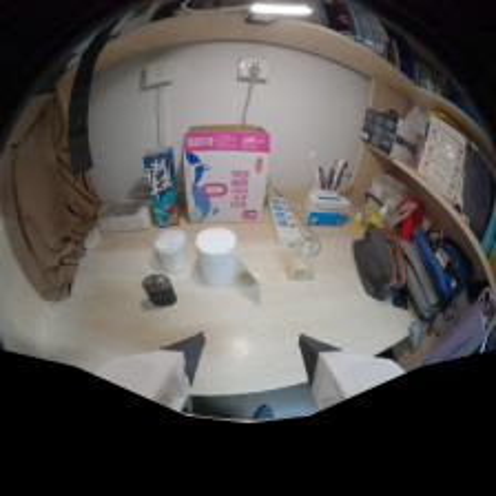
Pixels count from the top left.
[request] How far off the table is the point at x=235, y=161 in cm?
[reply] Its height is 19.8 cm.
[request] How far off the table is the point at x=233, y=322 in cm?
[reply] Its height is 0.0 cm.
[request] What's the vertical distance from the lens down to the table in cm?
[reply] The camera is at 36.0 cm.
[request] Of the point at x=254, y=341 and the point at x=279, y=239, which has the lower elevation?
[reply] The point at x=254, y=341 is lower.
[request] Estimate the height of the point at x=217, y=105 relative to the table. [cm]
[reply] Its height is 34.1 cm.
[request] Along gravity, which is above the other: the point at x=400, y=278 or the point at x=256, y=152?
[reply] It's the point at x=256, y=152.
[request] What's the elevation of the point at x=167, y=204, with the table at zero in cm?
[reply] Its height is 8.3 cm.
